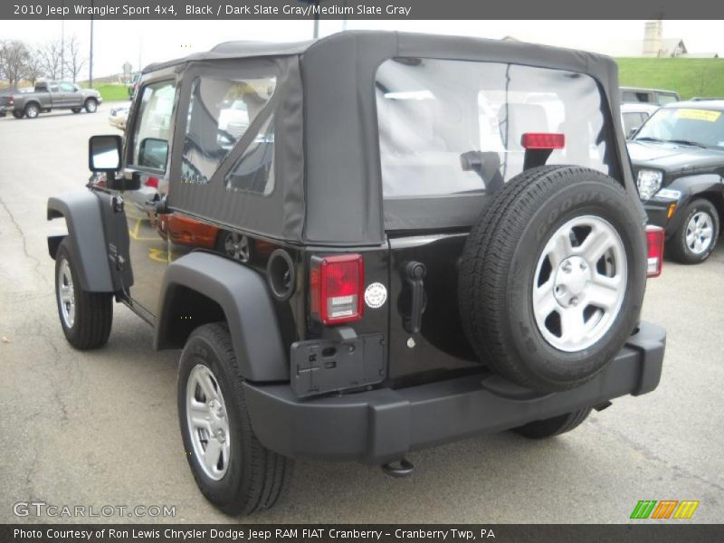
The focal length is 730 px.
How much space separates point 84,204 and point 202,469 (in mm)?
2183

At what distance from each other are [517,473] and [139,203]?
242 cm

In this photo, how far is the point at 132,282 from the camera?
429 cm

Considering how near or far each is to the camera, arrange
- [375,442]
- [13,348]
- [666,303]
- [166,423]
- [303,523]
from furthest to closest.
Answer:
[666,303]
[13,348]
[166,423]
[303,523]
[375,442]

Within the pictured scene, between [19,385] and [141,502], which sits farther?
[19,385]

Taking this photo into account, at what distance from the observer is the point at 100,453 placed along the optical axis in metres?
3.63

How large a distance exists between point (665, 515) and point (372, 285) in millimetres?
1774

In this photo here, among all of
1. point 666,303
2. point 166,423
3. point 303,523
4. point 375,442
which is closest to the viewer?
point 375,442

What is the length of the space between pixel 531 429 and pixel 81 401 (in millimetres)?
2562

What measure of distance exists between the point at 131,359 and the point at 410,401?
2935 millimetres

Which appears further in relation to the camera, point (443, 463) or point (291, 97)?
point (443, 463)

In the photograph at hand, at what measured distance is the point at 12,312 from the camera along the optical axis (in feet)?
19.6

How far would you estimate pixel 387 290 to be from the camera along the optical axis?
8.50 feet

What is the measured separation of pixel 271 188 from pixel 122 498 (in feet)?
5.20

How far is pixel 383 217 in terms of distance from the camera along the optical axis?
2.60 metres

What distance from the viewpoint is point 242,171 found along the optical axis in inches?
116

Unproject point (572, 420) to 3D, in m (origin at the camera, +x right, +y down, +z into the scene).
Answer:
(1.07, 0.76, 3.71)

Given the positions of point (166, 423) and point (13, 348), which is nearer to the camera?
point (166, 423)

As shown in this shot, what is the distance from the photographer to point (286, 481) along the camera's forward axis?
2.91m

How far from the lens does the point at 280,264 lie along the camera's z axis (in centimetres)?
264

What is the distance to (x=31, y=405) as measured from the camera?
4.17m

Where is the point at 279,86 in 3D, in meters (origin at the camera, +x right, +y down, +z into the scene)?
(-0.31, -0.68, 2.69)

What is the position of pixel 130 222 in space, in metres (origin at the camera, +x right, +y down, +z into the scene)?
(-1.32, -0.28, 4.17)
